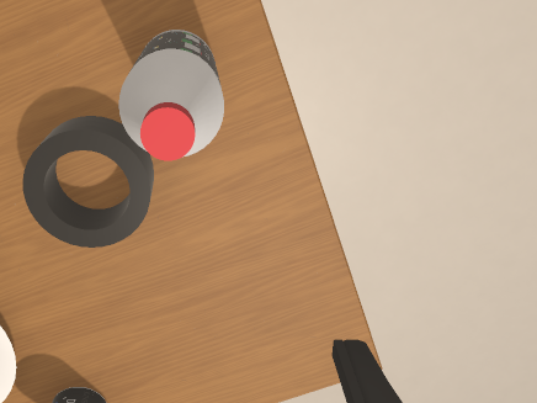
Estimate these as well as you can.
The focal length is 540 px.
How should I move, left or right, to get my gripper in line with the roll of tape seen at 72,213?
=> left
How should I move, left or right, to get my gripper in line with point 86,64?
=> left
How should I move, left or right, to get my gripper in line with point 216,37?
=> right
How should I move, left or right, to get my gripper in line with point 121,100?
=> left
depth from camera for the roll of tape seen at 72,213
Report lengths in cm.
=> 51.6cm
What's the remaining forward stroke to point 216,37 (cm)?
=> 41.0cm
